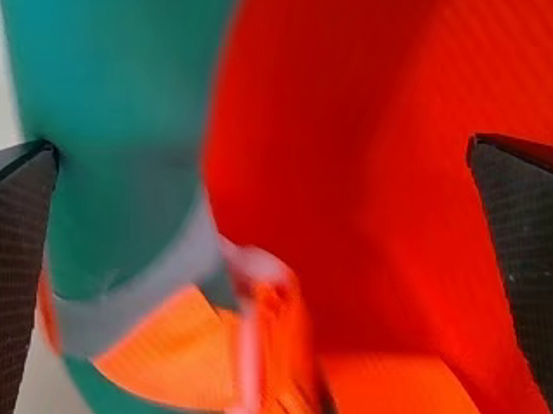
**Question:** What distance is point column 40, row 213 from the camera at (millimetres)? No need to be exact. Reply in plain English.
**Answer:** Around 85 millimetres.

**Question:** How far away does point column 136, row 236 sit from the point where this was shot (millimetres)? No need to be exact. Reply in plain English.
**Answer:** 105 millimetres.

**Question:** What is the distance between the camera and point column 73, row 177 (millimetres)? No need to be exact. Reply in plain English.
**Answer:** 96 millimetres, roughly.

